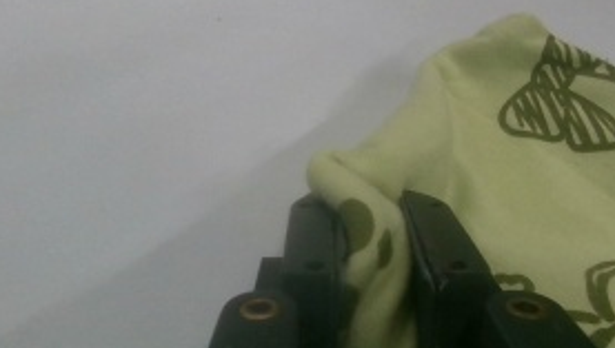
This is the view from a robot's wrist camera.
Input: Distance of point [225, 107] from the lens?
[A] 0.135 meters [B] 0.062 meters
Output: A
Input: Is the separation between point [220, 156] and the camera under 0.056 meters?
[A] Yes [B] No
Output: B
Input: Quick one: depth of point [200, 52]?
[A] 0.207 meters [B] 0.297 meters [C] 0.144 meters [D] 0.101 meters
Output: C
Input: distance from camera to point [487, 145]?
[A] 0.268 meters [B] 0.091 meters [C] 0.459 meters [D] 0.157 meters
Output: D
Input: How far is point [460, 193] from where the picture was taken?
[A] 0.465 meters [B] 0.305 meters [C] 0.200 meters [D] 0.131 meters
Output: D
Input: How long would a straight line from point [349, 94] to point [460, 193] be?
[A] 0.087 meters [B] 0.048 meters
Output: B
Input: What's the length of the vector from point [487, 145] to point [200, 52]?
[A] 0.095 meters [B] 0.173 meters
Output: A
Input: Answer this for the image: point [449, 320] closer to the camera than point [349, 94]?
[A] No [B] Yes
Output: B
